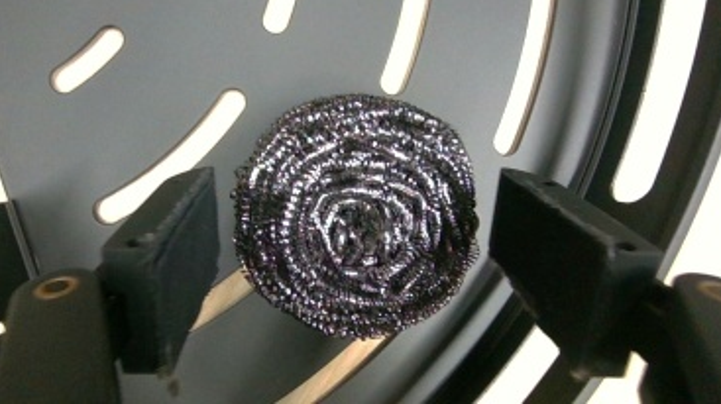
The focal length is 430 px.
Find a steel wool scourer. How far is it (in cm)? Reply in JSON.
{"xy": [354, 228], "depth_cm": 9.7}
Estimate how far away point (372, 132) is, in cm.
9.7
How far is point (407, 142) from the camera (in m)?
0.098
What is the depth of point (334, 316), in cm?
9.9
